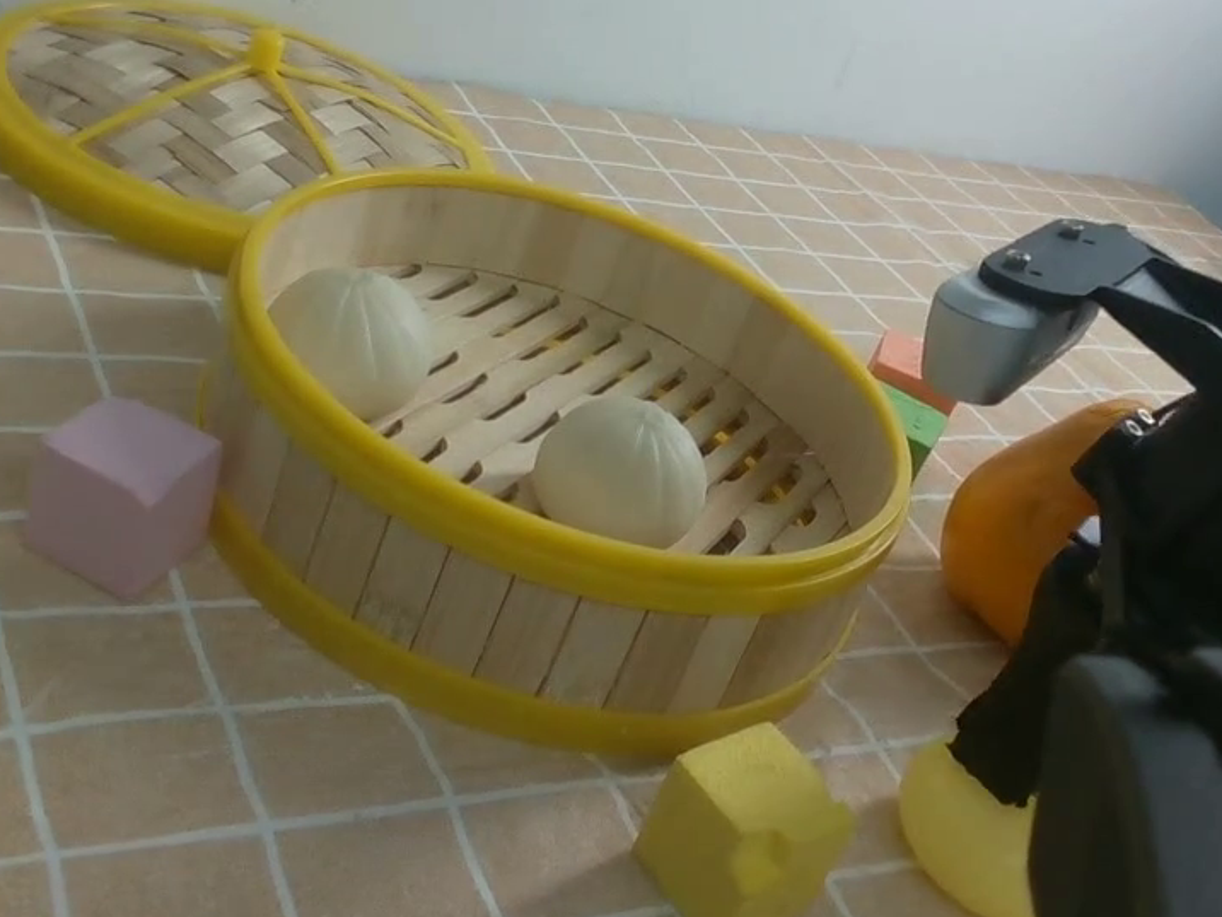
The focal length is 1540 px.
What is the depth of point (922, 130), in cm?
102.4
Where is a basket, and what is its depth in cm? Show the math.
Location: (562, 636)
Endpoints: (223, 360), (866, 575)
Size in pixels = sqrt((866 - 223)^2 + (575 - 360)^2) = 678 px
Real size ≈ 19.2 cm
Depth = focal length * real size / size in pixels = 1540 * 19.2 / 678 = 43.6 cm
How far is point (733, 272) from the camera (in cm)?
57.0
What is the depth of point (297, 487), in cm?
41.6
